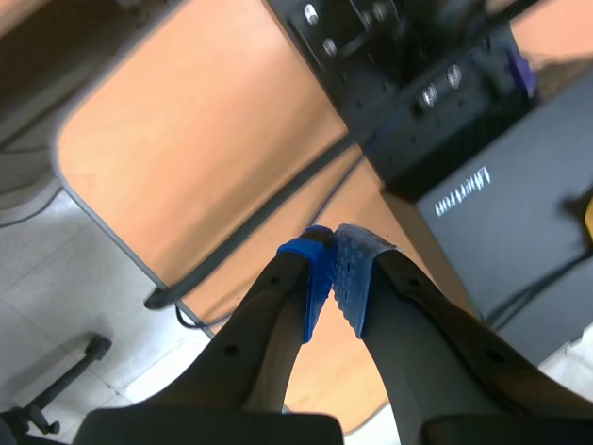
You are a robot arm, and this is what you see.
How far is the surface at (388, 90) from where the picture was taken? 359 millimeters
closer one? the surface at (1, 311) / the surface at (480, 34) the surface at (480, 34)
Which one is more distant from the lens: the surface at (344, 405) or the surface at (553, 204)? the surface at (344, 405)
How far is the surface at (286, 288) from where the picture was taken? 91 millimeters
